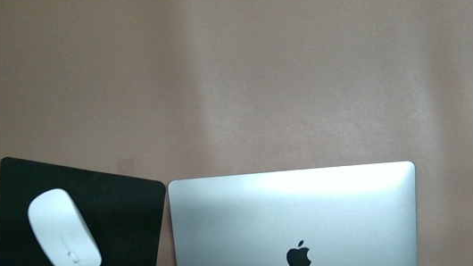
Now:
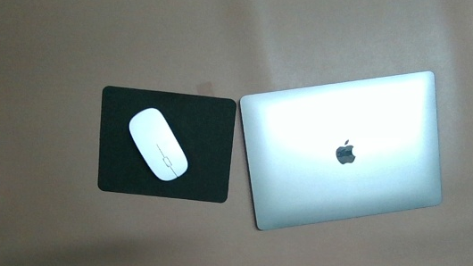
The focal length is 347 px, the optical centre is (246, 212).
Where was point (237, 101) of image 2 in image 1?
[166, 185]
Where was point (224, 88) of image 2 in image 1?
[151, 168]
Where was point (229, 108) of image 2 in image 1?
[157, 192]
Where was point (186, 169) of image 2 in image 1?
[99, 264]
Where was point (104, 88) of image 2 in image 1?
[3, 159]
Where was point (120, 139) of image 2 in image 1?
[19, 224]
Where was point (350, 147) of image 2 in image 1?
[304, 250]
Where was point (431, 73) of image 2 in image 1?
[411, 164]
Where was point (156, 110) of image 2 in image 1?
[64, 192]
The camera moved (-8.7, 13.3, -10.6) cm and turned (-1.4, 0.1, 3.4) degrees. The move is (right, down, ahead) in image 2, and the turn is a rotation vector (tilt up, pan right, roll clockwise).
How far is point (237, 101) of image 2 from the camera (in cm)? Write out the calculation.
Match in image 1: (166, 185)
Lens distortion: small
With the camera's turn undone = (166, 185) rotated by (1.4, -0.1, -3.4) degrees = (163, 181)
Disparity in y = 181 - 101 = 80 px
Pixels from centre = 181 - 212 = -31 px
Depth = (focal length × move down - pixels from centre × move ahead) / disparity = (347 × 13.3 - (-31) × (-10.6)) / 80 = (4615.1 - 328.6) / 80 = 4286.5 / 80 = 53.6 cm
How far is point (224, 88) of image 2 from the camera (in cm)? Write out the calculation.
Match in image 1: (151, 168)
Lens distortion: small
With the camera's turn undone = (151, 168) rotated by (1.4, -0.1, -3.4) degrees = (147, 165)
Disparity in x = 147 - 224 = -77 px
Pixels from centre = 147 - 246 = -99 px
Depth = (focal length × move right - pixels from centre × move ahead) / disparity = (347 × (-8.7) - (-99) × (-10.6)) / (-77) = (-3018.9 - 1049.4) / (-77) = -4068.3 / (-77) = 52.8 cm
